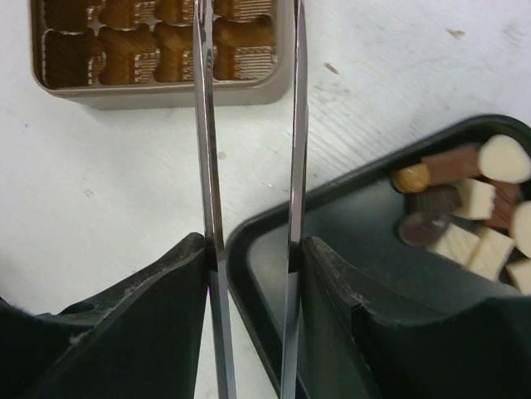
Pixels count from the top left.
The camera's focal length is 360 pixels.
Looking through the camera, the chocolate @ (452, 165) is about 251 millimeters away.
Ignoring sideways offset, the black tray @ (354, 205) is ahead of the fingertips along the tool axis by 94 millimeters.
Relative to the jaws, the side-to-side position of the black tray @ (354, 205) is 77 millimeters to the right.
The side offset from the fingertips to the chocolate @ (452, 165) works out to 138 millimeters to the right.
